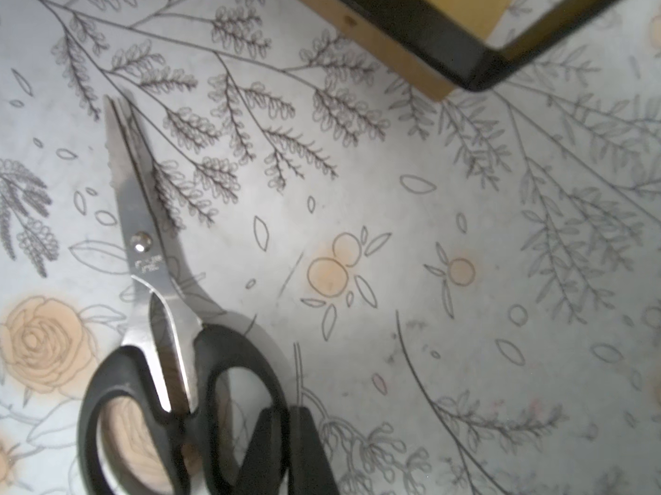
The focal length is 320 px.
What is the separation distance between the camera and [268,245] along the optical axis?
9.5 cm

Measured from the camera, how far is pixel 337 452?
0.100m

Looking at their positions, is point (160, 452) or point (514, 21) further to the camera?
point (514, 21)

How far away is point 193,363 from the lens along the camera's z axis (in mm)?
88

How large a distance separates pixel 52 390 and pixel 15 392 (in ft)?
0.036

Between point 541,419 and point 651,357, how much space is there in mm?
41

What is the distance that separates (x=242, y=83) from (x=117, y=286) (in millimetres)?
69

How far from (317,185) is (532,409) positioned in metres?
0.095

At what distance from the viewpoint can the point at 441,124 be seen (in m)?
0.105

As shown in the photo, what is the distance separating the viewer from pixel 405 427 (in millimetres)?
104

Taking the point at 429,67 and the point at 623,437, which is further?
the point at 623,437

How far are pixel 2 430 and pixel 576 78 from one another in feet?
0.670

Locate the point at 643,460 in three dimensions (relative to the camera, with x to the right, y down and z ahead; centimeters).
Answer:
(9.9, 6.4, 11.9)

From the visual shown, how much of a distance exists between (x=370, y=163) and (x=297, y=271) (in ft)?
0.127

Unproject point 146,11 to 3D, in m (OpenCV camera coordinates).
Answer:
(-0.056, -0.067, 0.087)

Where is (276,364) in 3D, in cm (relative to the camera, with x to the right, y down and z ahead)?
(-1.7, 3.4, 9.6)

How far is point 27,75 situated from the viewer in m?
0.081

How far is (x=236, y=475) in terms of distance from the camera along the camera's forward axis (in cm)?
9.4

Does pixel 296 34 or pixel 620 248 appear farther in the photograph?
pixel 620 248

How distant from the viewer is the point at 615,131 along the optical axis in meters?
0.115

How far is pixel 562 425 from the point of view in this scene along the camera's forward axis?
0.373 ft
